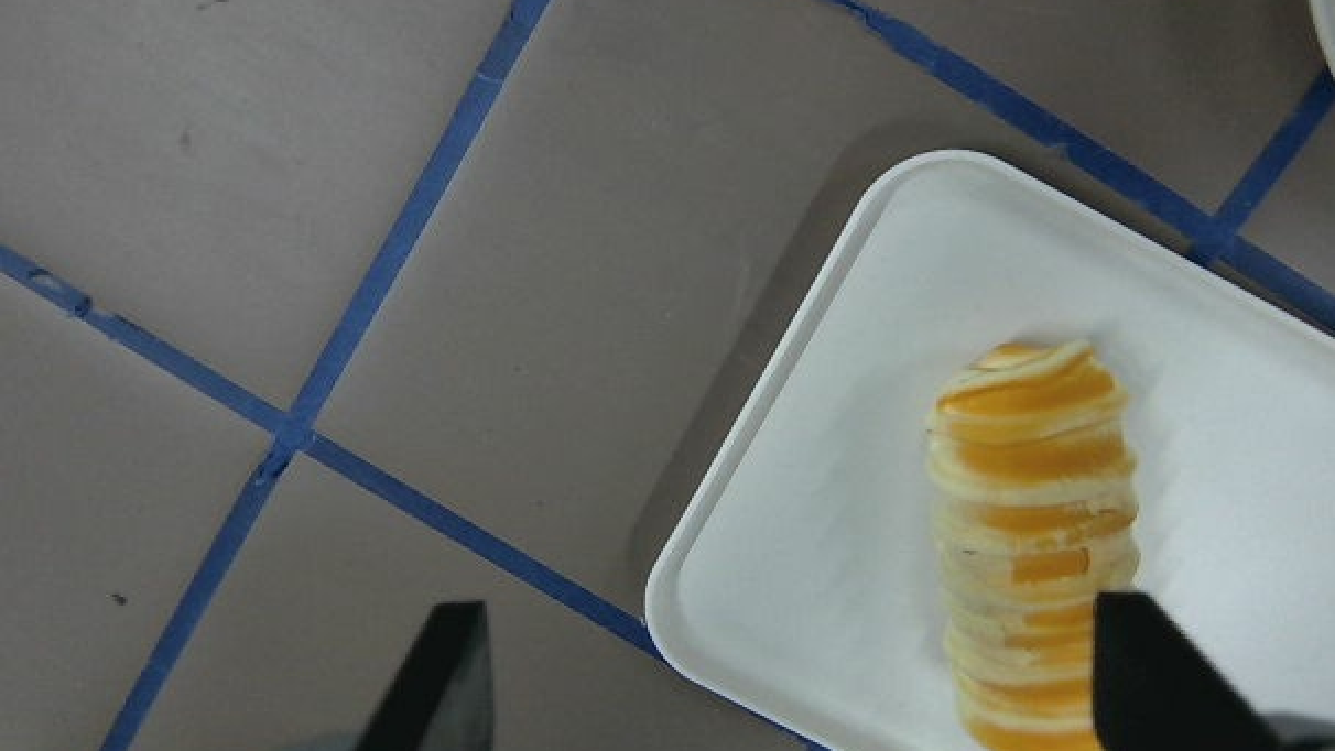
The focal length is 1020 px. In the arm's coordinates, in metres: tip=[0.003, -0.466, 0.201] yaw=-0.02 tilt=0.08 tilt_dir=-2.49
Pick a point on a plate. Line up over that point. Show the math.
Plate: pixel (796, 578)
Going straight down, the gripper lands at: (780, 324)
Error right in the image ≈ 0.005 m
Error up in the image ≈ -0.098 m
Image right, in the arm's axes = (cos(yaw), sin(yaw)) = (cos(-0.02), sin(-0.02)) = (1.000, -0.020)
Image up, in the arm's axes = (-sin(yaw), cos(yaw)) = (0.020, 1.000)
Move = error right × image right + error up × image up = 0.005 × (1.000, -0.020) + (-0.098) × (0.020, 1.000) = (0.003, -0.098) m
New position = tip + move = (0.003, -0.466) + (0.003, -0.098) = (0.006, -0.564) m
Distance to move = √(0.003² + (-0.098)²) = 0.098 m
Lined up already (within 0.02 m)? 0.098 ≥ 0.02, so no
